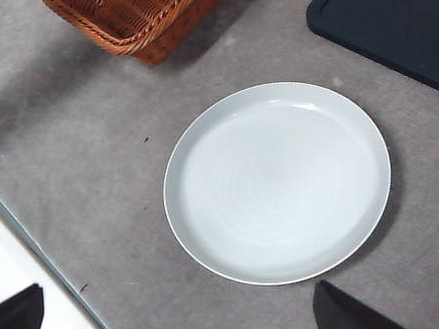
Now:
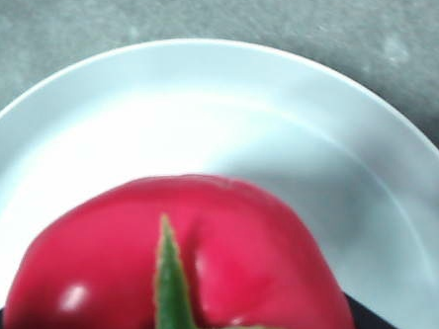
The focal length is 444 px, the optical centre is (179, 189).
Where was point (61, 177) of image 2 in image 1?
[217, 141]
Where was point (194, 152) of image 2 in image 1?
[267, 124]
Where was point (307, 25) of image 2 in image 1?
[304, 79]
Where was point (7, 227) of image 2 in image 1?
[197, 162]
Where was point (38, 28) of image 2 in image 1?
[203, 97]
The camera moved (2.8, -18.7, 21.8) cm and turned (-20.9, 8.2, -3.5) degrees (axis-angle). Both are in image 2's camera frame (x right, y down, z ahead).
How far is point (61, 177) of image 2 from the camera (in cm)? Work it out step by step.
In image 1: (217, 141)
Lens distortion: small
With the camera's turn undone = (217, 141) rotated by (20.9, -8.2, 3.5) degrees = (162, -37)
Shift in y = -37 - 177 = -214 px
Pixels from centre = -37 - 189 = -226 px
Depth = (focal length * move down - pixels from centre * move ahead) / shift = (444 * (-18.7) - (-226) * 21.8) / (-214) = (-8302.8 - (-4926.8)) / (-214) = -3376 / (-214) = 15.8 cm
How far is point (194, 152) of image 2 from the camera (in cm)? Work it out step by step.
In image 1: (267, 124)
Lens distortion: small
With the camera's turn undone = (267, 124) rotated by (20.9, -8.2, 3.5) degrees = (218, -52)
Shift in y = -52 - 152 = -204 px
Pixels from centre = -52 - 189 = -241 px
Depth = (focal length * move down - pixels from centre * move ahead) / shift = (444 * (-18.7) - (-241) * 21.8) / (-204) = (-8302.8 - (-5253.8)) / (-204) = -3049 / (-204) = 14.9 cm
